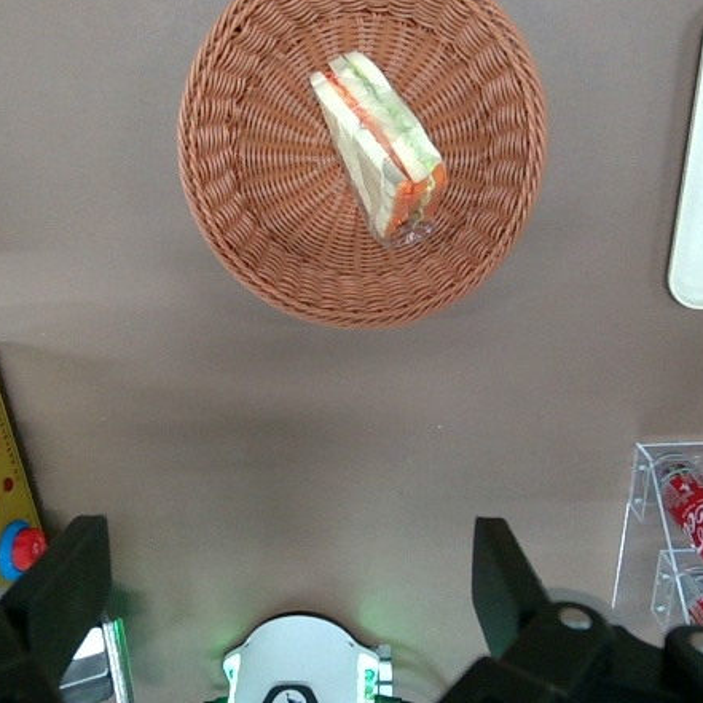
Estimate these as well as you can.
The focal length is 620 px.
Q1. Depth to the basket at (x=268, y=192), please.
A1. 54.5 centimetres

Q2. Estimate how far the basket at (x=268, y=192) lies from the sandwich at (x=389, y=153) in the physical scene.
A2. 14.6 centimetres

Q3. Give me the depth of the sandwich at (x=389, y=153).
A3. 43.8 centimetres

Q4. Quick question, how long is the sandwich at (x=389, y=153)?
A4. 15.6 centimetres

